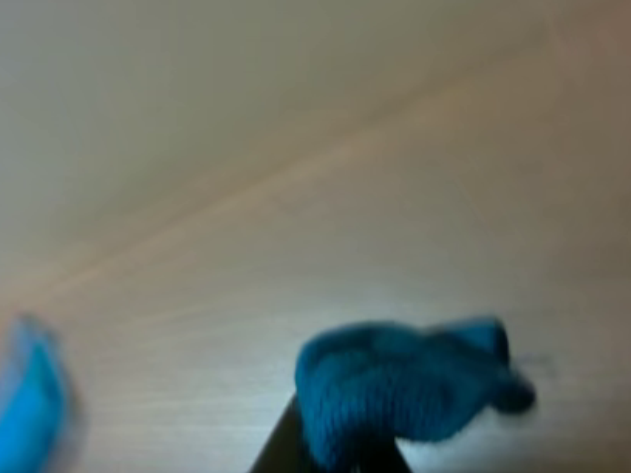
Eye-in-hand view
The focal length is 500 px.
The z-distance from the camera to the surface at (x=78, y=458) is 34.9 centimeters.
The surface at (x=206, y=410) appears at a camera distance of 26.5 centimeters.
In this photo, of the surface at (x=503, y=27) and the surface at (x=238, y=447), the more distant one is the surface at (x=238, y=447).
Between the surface at (x=206, y=410) and the surface at (x=494, y=173), the distance is 18.6 centimeters.
Checking the surface at (x=494, y=173) against the surface at (x=286, y=365), the one with less depth is the surface at (x=494, y=173).
